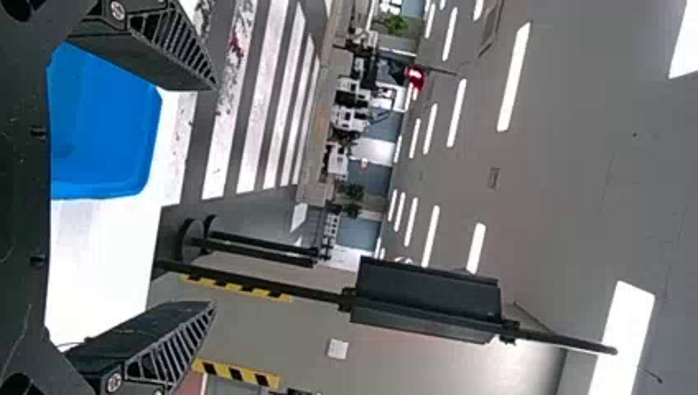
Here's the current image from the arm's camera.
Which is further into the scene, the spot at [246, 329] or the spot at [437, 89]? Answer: the spot at [437, 89]
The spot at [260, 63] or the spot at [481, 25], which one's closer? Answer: The closer one is the spot at [260, 63].
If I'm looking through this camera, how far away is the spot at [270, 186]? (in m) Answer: 4.4 m, roughly.
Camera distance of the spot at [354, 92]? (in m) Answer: I'd say 8.2 m.
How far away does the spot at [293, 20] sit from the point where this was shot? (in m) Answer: Roughly 4.0 m from the viewpoint.
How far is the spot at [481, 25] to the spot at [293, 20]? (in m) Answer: The distance is about 3.3 m.
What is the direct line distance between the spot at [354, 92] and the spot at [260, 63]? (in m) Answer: About 5.3 m, straight-line.
